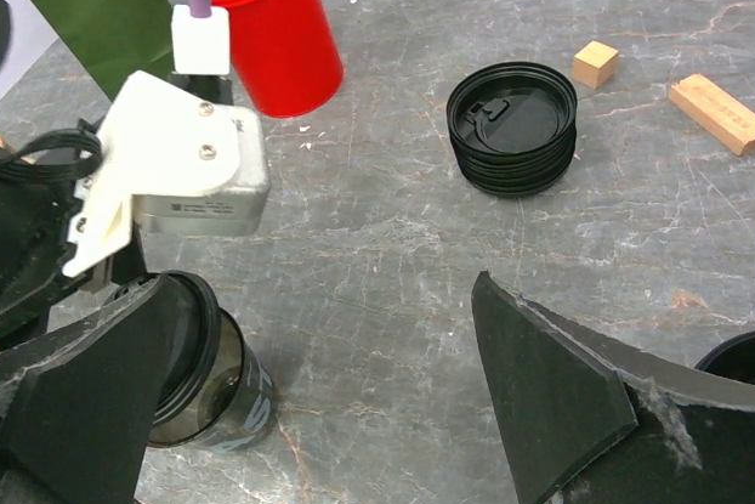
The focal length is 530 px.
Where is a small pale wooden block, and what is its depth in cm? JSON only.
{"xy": [733, 124], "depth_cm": 38.3}
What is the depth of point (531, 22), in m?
0.52
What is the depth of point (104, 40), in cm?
54.0
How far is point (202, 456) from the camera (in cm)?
37.6
